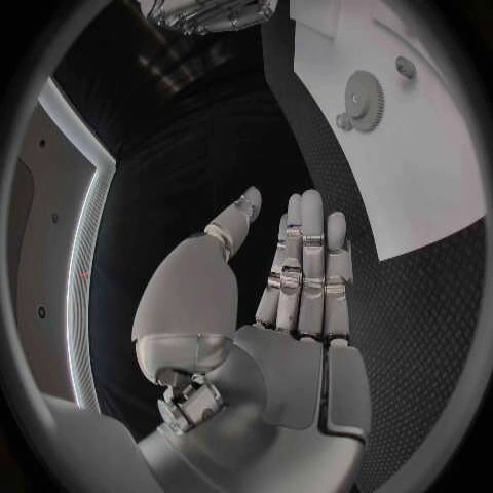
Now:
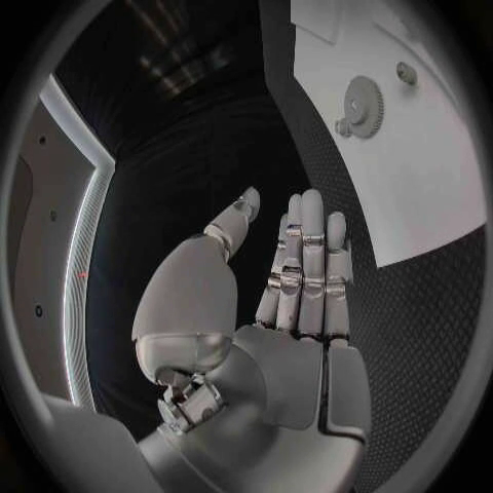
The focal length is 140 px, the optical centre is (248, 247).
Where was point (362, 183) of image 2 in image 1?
[363, 176]
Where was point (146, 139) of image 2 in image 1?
[146, 138]
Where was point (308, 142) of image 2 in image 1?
[309, 137]
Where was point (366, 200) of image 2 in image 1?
[367, 194]
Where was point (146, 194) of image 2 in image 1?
[147, 193]
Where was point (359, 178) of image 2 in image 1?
[361, 171]
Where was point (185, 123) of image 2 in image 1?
[185, 121]
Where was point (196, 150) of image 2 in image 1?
[197, 148]
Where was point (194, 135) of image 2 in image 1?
[195, 132]
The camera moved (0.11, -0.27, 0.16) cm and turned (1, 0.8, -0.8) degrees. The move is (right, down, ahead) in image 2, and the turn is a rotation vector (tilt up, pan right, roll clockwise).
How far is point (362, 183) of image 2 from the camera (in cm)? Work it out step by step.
Same point in image 1: (363, 176)
Lens distortion: too large to triangulate
Estimated depth ~ 14.5 cm
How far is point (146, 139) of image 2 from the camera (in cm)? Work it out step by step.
Same point in image 1: (146, 138)
Lens distortion: too large to triangulate
Estimated depth ~ 121.9 cm
